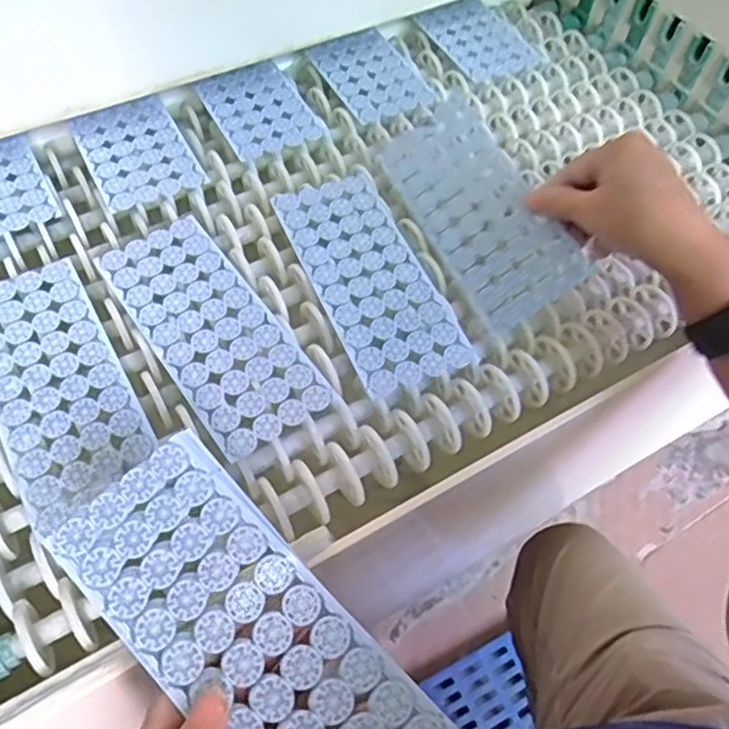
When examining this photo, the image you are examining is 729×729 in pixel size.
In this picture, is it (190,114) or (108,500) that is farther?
(190,114)

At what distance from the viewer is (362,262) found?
50.0 centimetres

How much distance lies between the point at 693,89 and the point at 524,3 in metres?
0.20

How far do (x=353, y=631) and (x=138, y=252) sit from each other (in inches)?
12.23

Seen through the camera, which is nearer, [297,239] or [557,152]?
[297,239]

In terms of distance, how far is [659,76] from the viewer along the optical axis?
0.68m

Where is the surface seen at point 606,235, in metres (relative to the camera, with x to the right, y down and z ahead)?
(0.152, -0.081, 0.438)

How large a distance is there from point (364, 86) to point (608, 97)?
232 millimetres

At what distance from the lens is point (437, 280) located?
0.50 meters

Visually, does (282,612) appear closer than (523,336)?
Yes

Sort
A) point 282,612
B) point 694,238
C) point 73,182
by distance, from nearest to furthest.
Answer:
1. point 282,612
2. point 694,238
3. point 73,182

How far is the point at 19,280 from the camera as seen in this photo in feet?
1.55

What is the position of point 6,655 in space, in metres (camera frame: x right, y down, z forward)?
(-0.186, 0.151, 0.359)

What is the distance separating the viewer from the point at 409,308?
0.48 m

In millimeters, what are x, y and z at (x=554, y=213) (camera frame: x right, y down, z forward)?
(129, -102, 469)

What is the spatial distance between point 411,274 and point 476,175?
0.431 ft

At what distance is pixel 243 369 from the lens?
44.4 centimetres

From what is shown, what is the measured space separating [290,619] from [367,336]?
20.1 cm

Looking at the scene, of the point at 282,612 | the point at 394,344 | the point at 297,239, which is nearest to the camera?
the point at 282,612

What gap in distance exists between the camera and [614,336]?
0.50 meters

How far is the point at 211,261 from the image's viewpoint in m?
0.49

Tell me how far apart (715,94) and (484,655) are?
970 mm

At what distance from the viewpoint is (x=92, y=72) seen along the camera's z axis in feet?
1.72
